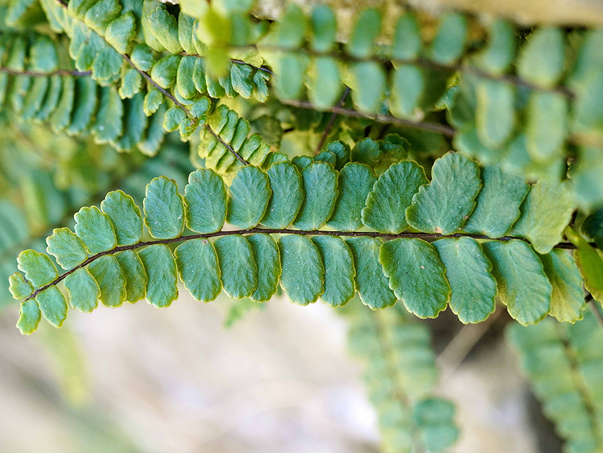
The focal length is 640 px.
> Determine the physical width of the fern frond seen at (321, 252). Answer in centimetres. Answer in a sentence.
The width of the fern frond seen at (321, 252) is 1.5 cm.
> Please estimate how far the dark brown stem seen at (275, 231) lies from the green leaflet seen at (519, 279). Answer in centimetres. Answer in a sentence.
The distance separating the dark brown stem seen at (275, 231) and the green leaflet seen at (519, 279) is roughly 2.4 cm.
